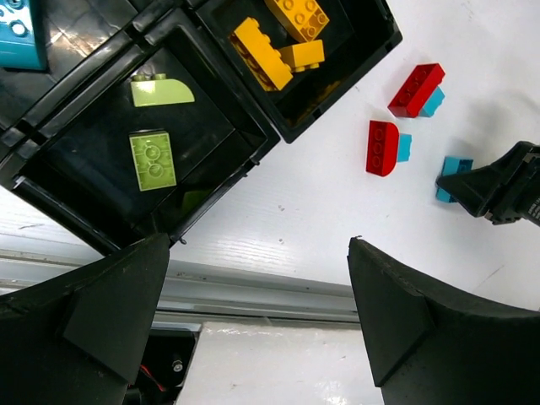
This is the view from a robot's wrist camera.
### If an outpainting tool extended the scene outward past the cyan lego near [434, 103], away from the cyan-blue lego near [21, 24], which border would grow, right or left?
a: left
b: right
b

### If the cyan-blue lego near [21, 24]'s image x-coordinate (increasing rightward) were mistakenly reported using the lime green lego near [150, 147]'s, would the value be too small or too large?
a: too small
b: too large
b

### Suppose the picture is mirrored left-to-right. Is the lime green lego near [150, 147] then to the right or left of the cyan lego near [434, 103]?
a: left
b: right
b

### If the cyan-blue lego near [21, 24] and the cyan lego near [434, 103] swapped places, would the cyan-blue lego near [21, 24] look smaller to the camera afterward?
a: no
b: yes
b

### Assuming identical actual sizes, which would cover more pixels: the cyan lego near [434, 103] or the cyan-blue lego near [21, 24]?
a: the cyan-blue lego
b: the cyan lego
a

